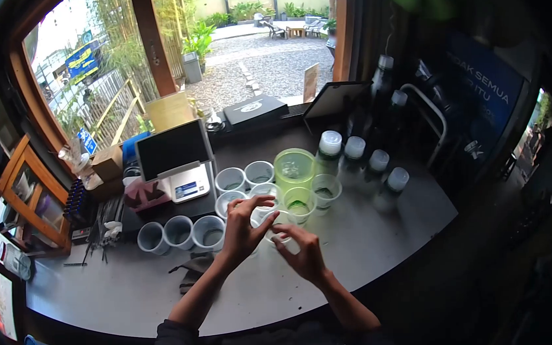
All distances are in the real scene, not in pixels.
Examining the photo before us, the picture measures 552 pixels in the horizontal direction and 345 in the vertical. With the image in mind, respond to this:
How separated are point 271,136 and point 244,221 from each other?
52.1 cm

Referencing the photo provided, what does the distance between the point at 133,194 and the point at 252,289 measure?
426 mm

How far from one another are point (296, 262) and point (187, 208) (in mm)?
387

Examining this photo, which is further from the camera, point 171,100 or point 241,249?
point 171,100

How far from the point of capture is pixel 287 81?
11.669 ft

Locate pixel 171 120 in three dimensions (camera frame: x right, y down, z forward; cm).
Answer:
(-34.9, -17.5, 59.7)

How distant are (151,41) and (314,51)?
5.371 meters

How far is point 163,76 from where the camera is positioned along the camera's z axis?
0.613 meters

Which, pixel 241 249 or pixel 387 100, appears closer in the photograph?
pixel 241 249

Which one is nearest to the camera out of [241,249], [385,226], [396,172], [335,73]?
[241,249]

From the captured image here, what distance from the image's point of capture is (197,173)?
614 mm

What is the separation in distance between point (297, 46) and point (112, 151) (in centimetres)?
638.6

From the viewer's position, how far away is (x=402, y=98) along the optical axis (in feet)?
1.981

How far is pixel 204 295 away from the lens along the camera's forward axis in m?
0.314

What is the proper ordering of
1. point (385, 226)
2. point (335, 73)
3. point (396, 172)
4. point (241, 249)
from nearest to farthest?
point (241, 249) → point (396, 172) → point (385, 226) → point (335, 73)

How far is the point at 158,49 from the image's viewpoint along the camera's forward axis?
0.531 metres

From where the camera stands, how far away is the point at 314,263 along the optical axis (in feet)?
1.081

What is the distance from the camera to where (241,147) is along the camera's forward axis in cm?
78.7

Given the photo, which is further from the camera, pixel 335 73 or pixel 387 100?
pixel 335 73

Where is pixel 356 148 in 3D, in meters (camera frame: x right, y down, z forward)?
(0.249, -0.072, 0.587)

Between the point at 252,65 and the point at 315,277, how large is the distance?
470.6 cm

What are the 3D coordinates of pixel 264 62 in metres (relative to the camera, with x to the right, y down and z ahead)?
(-0.245, -2.536, 4.201)

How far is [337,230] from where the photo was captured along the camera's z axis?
0.595 metres
